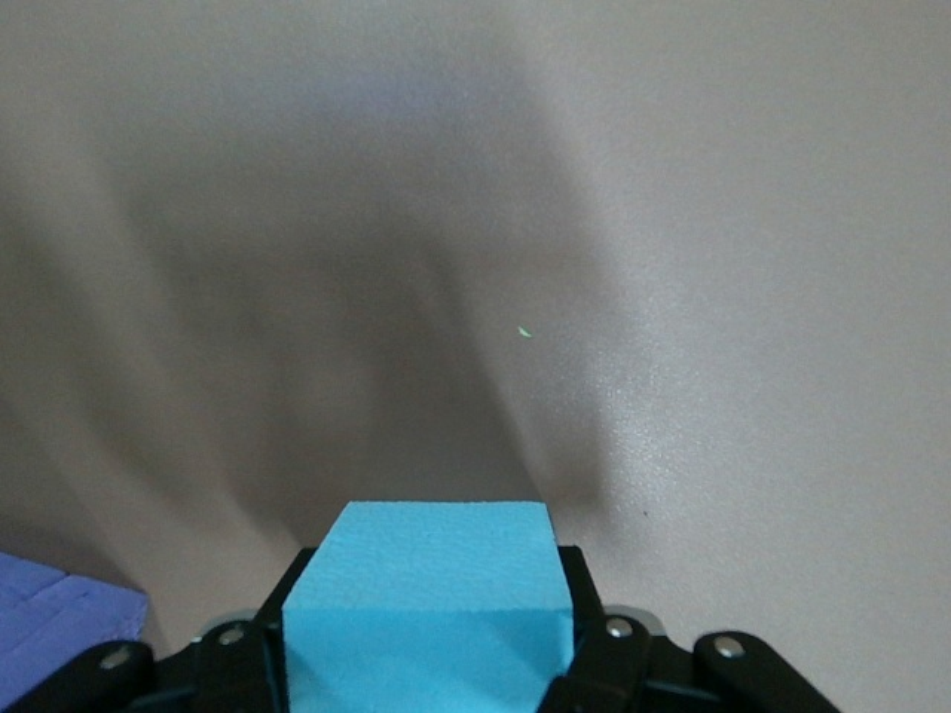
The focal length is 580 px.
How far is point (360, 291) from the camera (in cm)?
16.3
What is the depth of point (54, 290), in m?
0.17
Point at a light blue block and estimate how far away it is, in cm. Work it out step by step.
Position in the image: (427, 605)
Edge pixels: (284, 607), (571, 607)
Size in the image = 571 - 284 = 287 px
Actual size ≈ 5.7 cm
Depth = focal length * actual size / size in the image = 580 * 5.7 / 287 = 11.5 cm
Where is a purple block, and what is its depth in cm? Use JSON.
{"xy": [57, 612], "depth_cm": 16.1}
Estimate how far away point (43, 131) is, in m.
0.16
